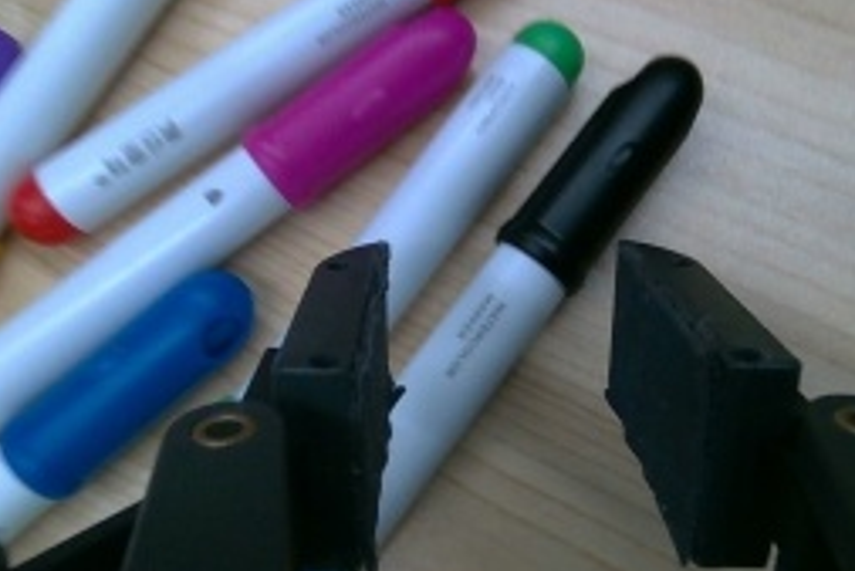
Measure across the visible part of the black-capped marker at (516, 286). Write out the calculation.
True span ~ 1.4 cm
Edges: (486, 264), (551, 313)
Span in the image = sqrt((551 - 486)**2 + (313 - 264)**2) = 81 px
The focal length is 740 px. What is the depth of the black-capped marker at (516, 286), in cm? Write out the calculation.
Distance = focal length * true span / span in the image = 740 * 1.4 / 81 = 12.8 cm
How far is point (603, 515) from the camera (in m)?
0.127
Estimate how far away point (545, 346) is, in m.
0.135
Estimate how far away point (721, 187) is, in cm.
13.9
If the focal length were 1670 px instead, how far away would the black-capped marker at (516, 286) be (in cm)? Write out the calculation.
Distance = focal length * true span / span in the image = 1670 * 1.4 / 81 = 28.9 cm
